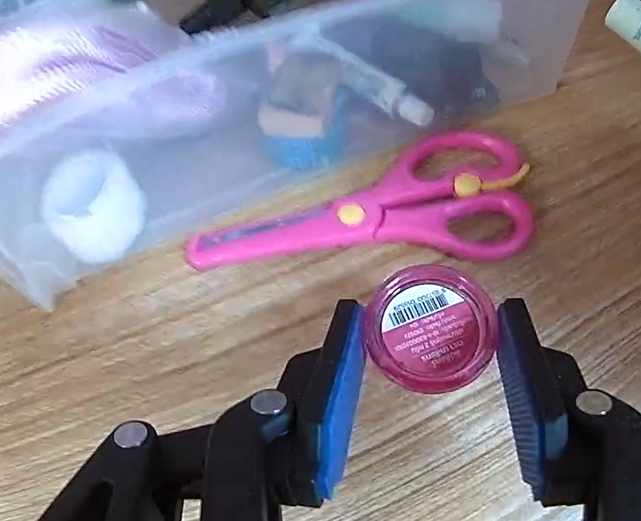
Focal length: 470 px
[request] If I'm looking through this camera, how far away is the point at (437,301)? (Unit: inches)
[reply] approximately 4.8 in
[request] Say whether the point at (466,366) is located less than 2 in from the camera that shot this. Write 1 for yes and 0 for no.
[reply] 0
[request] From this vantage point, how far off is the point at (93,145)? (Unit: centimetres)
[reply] approximately 12.5 cm
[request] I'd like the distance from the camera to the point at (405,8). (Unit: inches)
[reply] approximately 5.0 in
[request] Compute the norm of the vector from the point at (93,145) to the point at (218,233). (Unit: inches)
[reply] approximately 2.5 in
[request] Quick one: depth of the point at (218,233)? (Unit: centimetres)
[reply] approximately 17.6 cm
